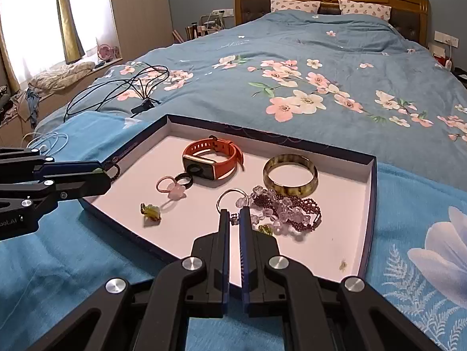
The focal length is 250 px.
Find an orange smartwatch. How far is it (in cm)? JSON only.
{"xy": [196, 165], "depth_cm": 27.7}
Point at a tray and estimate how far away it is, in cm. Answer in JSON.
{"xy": [335, 251], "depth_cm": 19.1}
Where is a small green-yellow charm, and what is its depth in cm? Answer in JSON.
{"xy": [152, 211], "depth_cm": 23.3}
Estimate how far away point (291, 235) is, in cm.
21.2
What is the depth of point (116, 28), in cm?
204.0
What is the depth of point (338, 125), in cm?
47.5
